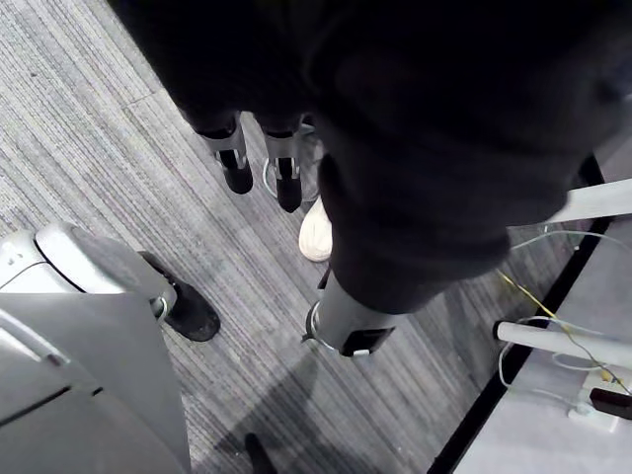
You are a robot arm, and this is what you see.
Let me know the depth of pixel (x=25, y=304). around 10.9 cm
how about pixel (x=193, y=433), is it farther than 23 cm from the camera yes
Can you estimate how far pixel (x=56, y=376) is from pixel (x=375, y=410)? around 71.6 cm
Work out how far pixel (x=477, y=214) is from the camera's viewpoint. around 6.3 cm
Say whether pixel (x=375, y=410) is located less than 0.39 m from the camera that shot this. no
